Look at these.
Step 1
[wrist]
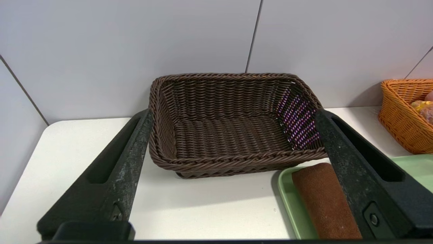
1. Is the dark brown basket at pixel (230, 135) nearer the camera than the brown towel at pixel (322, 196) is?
No.
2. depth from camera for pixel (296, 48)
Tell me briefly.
41.5 centimetres.
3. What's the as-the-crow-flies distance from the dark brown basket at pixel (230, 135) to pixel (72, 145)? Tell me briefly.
It comes to 30.5 centimetres.
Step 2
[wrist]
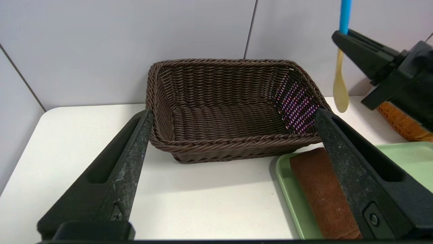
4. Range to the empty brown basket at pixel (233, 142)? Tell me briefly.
About 30.8 centimetres from the camera.
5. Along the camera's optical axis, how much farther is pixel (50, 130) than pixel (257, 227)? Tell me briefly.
Estimated 8.4 centimetres.
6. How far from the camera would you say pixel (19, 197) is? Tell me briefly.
Estimated at 32.3 centimetres.
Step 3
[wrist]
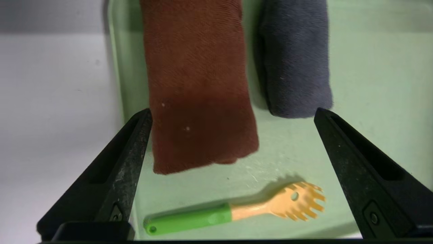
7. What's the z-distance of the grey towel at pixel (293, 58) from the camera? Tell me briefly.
Looks like 17.2 centimetres.
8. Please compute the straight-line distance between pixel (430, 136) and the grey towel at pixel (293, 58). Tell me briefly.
Estimated: 26.0 centimetres.
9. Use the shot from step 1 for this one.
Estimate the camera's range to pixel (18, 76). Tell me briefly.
It's 36.8 centimetres away.
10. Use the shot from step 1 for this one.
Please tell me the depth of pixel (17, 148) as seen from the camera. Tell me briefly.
That's 36.8 centimetres.
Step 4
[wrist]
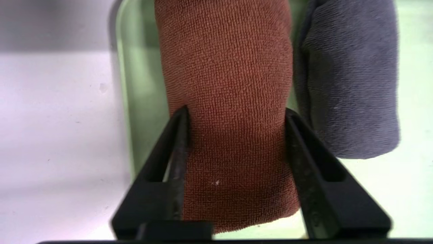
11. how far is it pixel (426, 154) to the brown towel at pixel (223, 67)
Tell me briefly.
roughly 23.3 centimetres
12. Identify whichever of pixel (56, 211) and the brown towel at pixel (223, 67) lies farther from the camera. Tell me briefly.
The farther one is pixel (56, 211).
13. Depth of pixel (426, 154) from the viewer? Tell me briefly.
Approximately 20.7 centimetres.
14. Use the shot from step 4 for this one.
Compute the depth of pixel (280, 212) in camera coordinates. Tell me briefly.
Somewhere near 10.4 centimetres.
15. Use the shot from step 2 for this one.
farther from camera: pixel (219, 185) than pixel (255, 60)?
No.
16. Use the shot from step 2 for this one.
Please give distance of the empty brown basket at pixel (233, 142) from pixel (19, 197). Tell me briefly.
roughly 32.9 centimetres
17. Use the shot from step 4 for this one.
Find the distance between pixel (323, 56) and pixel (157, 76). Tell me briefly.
Roughly 11.0 centimetres.
